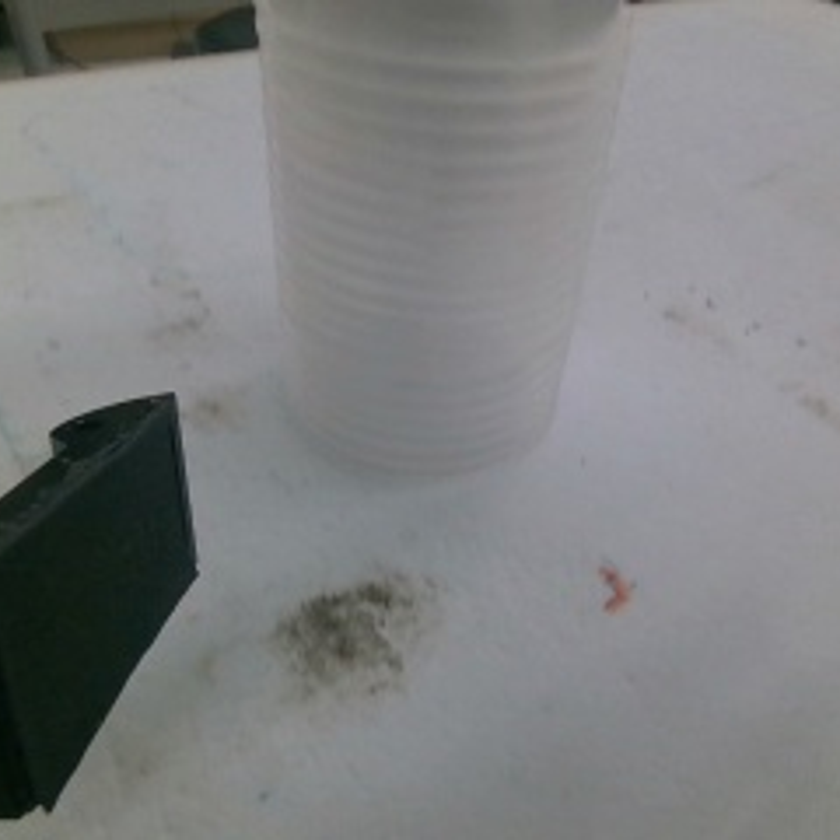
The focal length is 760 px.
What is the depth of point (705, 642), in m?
0.148
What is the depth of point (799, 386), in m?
0.215
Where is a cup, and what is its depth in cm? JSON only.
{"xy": [439, 96], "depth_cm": 12.3}
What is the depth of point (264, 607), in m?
0.146
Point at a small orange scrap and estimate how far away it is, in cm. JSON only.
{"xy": [617, 586], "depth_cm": 15.6}
